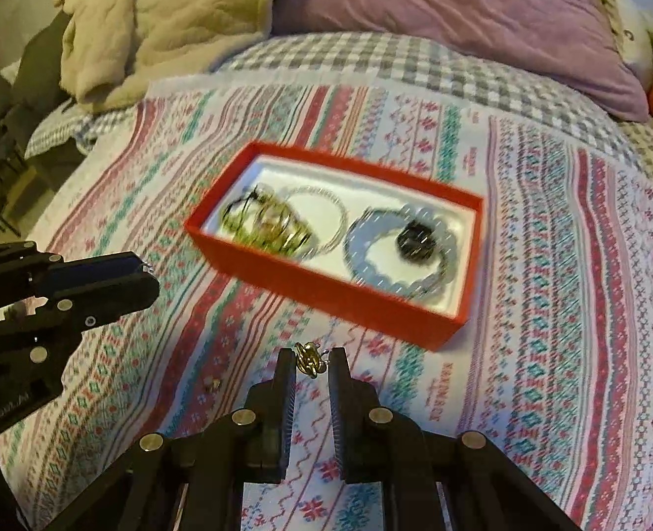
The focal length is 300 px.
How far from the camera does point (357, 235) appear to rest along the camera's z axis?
196 millimetres

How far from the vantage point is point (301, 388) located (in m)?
0.185

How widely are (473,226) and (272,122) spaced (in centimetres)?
25.5

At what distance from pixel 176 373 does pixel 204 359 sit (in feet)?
0.083

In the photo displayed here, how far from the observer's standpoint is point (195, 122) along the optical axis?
35.5 cm

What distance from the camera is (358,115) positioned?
0.995 feet

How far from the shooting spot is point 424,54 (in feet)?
1.179

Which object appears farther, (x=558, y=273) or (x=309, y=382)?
(x=558, y=273)

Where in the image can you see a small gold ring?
[308,361]

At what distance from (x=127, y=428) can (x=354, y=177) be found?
0.261 meters

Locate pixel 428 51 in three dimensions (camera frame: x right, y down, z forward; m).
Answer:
(0.161, -0.333, 0.368)

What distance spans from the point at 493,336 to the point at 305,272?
0.142 meters

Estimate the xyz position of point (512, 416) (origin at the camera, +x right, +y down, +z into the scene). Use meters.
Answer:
(0.126, 0.098, 0.156)

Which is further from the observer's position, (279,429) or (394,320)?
(394,320)

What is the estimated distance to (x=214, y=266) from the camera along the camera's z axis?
0.229 m

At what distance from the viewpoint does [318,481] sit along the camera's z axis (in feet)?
0.502

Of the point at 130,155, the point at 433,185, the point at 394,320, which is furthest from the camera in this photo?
the point at 130,155

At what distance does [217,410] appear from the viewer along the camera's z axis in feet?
0.589
